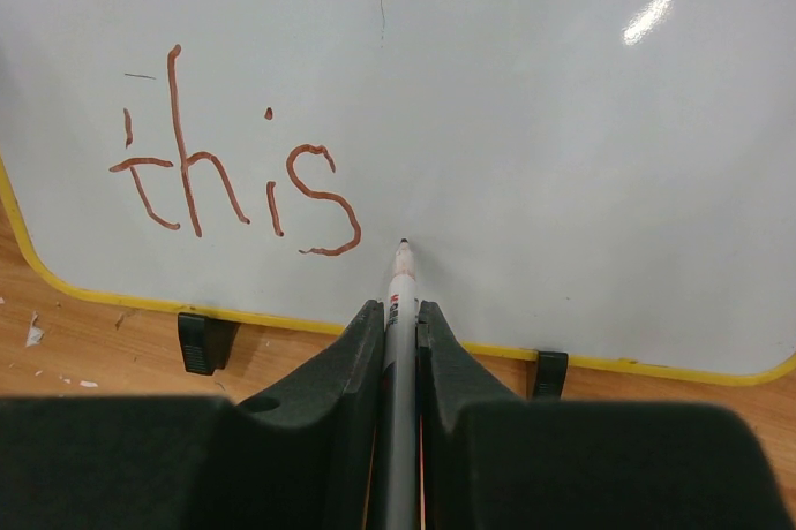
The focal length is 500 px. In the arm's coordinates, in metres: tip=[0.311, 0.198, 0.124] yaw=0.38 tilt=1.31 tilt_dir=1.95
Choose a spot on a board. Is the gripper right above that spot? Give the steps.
Board: at (626, 144)
Where the gripper would land: (409, 382)
Offset right in the picture ≈ 0.076 m
Offset up in the picture ≈ 0.062 m
Picture right, in the arm's axes = (cos(yaw), sin(yaw)) = (cos(0.38), sin(0.38)) = (0.929, 0.371)
Picture up, in the arm's axes = (-sin(yaw), cos(yaw)) = (-0.371, 0.929)
Move = offset right * picture right + offset up * picture up = 0.076 * (0.929, 0.371) + 0.062 * (-0.371, 0.929) = (0.048, 0.086) m
Target = tip + move = (0.311, 0.198) + (0.048, 0.086) = (0.359, 0.284) m
Distance to move = sqrt(0.048^2 + 0.086^2) = 0.098 m
Lined up (within 0.02 m)? 0.098 >= 0.02, so no
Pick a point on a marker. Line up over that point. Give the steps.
Marker: at (396, 504)
Where the gripper would land: (409, 382)
Offset right in the picture ≈ 0.001 m
Offset up in the picture ≈ -0.049 m
Picture right, in the arm's axes = (cos(yaw), sin(yaw)) = (cos(0.38), sin(0.38)) = (0.929, 0.371)
Picture up, in the arm's axes = (-sin(yaw), cos(yaw)) = (-0.371, 0.929)
Move = offset right * picture right + offset up * picture up = 0.001 * (0.929, 0.371) + (-0.049) * (-0.371, 0.929) = (0.019, -0.045) m
Target = tip + move = (0.311, 0.198) + (0.019, -0.045) = (0.330, 0.153) m
Distance to move = sqrt(0.019^2 + (-0.045)^2) = 0.049 m
Lined up before moving (within 0.02 m)? 0.049 >= 0.02, so no
